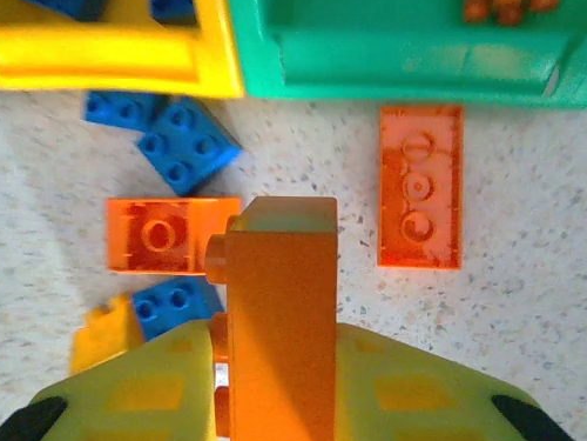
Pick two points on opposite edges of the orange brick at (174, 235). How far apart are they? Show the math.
Actual size: about 3.2 cm
Opposite edges: (174, 198), (174, 274)
Apparent size = 274 - 198 = 76 px
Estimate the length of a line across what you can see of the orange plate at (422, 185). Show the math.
Actual size: about 3.1 cm
Opposite edges: (379, 188), (461, 188)
Apparent size = 461 - 379 = 82 px
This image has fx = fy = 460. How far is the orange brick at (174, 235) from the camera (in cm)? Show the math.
Distance from the camera = focal length * actual size / apparent size = 460 * 3.2 / 76 = 19.4 cm
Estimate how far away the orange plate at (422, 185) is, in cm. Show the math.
Distance from the camera = focal length * actual size / apparent size = 460 * 3.1 / 82 = 17.4 cm
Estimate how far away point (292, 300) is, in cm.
7.6
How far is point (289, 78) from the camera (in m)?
0.165
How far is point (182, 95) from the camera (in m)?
0.192
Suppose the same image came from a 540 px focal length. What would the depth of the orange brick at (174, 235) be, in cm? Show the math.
Distance from the camera = focal length * actual size / apparent size = 540 * 3.2 / 76 = 22.7 cm
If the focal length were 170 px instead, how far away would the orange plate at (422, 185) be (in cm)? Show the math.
Distance from the camera = focal length * actual size / apparent size = 170 * 3.1 / 82 = 6.4 cm
